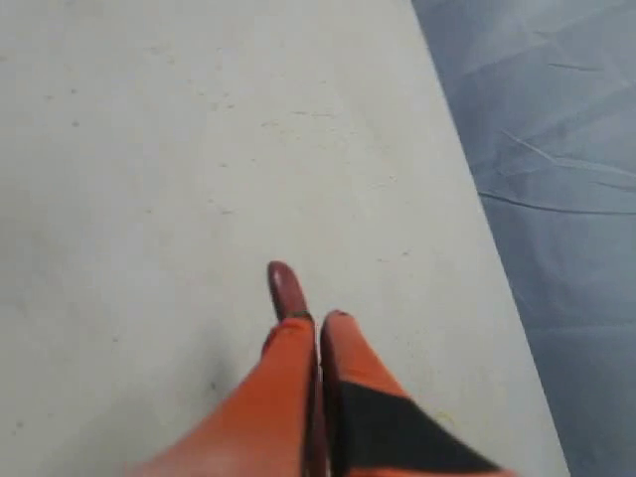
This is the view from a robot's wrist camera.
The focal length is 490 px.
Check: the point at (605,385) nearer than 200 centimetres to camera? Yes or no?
Yes.
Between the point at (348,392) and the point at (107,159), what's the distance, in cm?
16.1 centimetres.
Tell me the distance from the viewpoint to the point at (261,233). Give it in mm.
269 millimetres.
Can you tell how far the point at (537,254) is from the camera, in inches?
28.4 inches.
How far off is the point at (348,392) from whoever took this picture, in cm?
8.2 centimetres.
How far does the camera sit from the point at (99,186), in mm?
197 millimetres.
